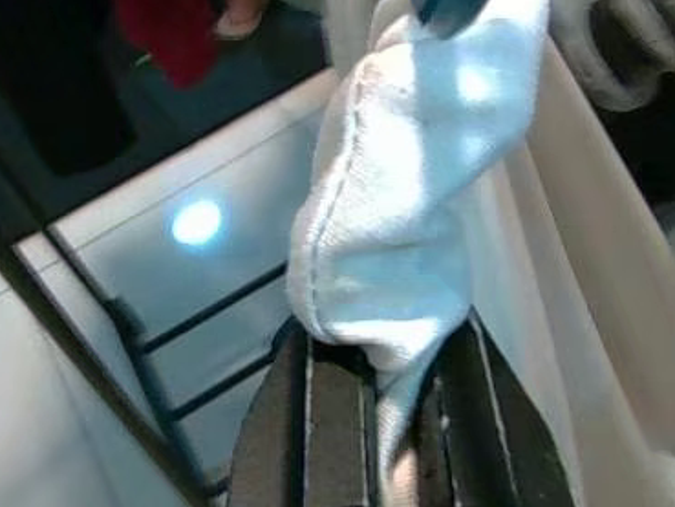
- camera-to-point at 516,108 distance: 8.3 cm
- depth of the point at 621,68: 35.6 cm
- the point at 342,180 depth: 7.7 cm
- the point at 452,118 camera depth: 7.9 cm
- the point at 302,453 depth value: 7.2 cm
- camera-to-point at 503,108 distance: 8.2 cm
